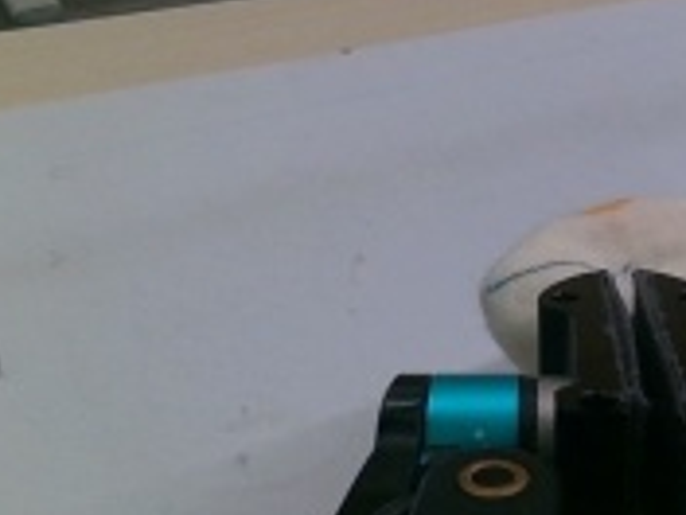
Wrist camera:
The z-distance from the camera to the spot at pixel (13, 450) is 7.2 inches.
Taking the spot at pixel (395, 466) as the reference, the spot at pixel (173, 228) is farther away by 5.9 inches.
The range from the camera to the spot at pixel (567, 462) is 3.0 inches.
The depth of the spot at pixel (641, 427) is 3.0 inches.
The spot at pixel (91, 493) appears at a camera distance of 6.9 inches.
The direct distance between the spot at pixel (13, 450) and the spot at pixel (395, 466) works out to 5.0 inches.
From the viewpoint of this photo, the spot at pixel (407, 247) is 8.8 inches away.
